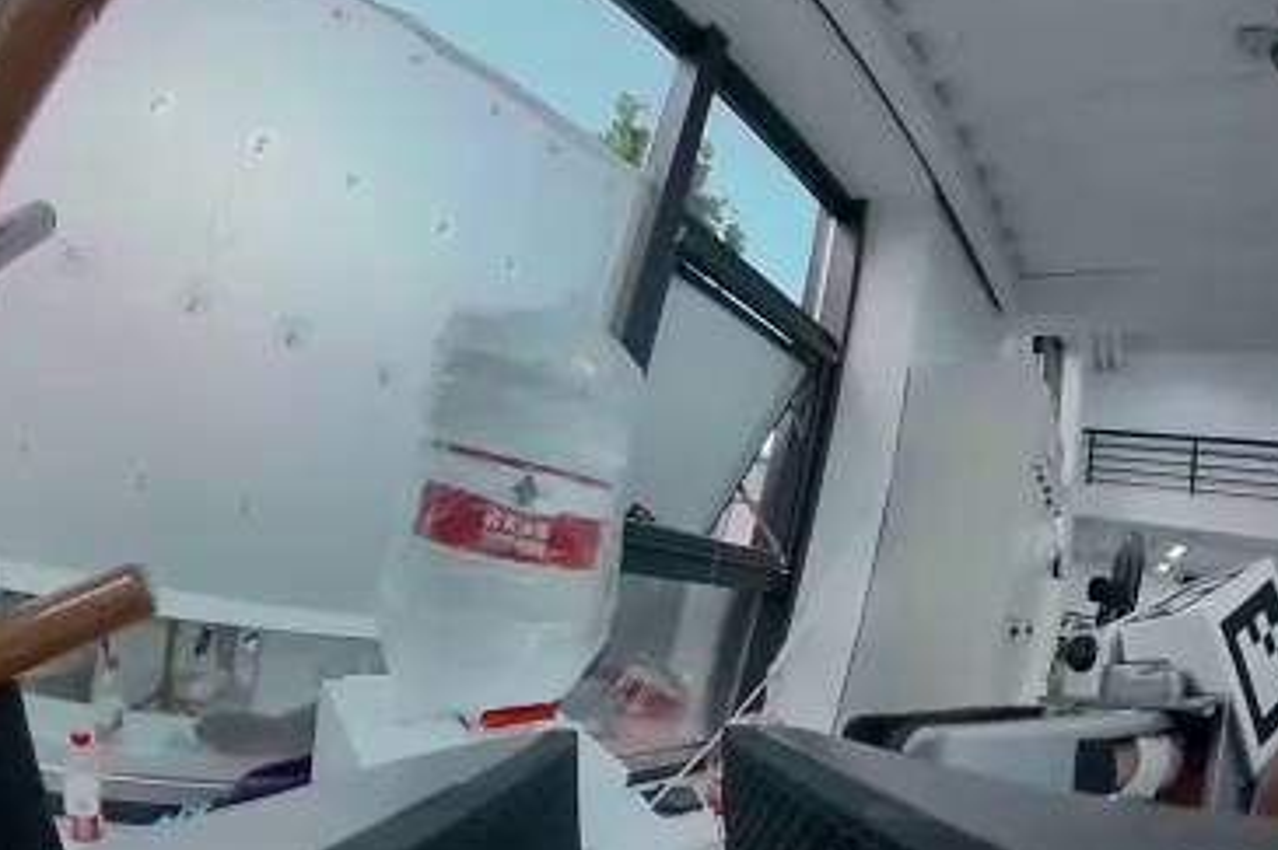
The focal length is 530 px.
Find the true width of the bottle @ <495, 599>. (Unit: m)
0.217 metres
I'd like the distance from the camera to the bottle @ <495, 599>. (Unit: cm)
50.1 centimetres
